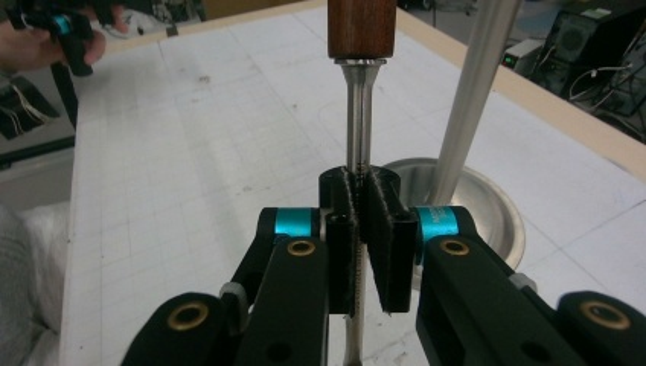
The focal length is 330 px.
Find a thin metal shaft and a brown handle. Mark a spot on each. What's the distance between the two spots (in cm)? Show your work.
Thin metal shaft: at (470, 115), depth ≈ 20.9 cm
Brown handle: at (360, 19), depth ≈ 8.8 cm
Difference across the image ≈ 8.3 cm
Depth difference = 20.9 − 8.8 = 12.1 cm
Distance = √(difference across the image² + depth difference²) = √(8.3² + 12.1²) = 14.7 cm
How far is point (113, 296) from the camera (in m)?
0.25
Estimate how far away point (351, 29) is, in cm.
8.9
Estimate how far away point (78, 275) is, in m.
0.27
